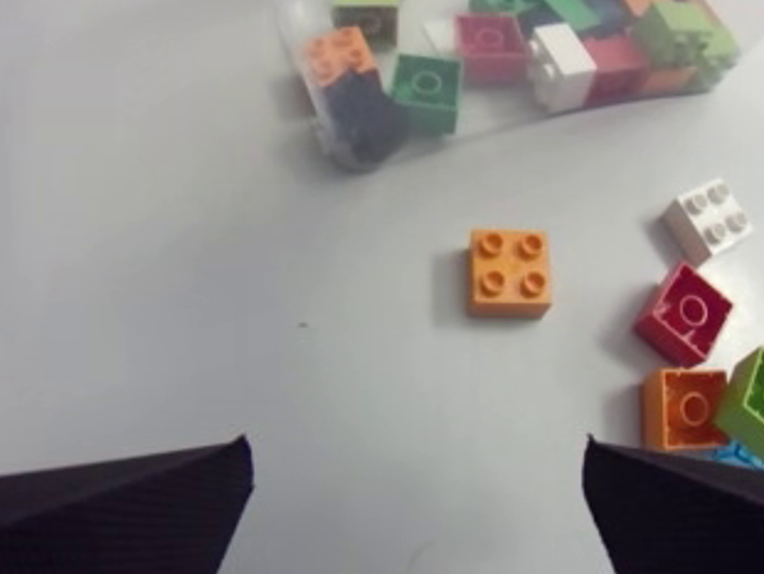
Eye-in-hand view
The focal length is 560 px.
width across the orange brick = 3.2 cm
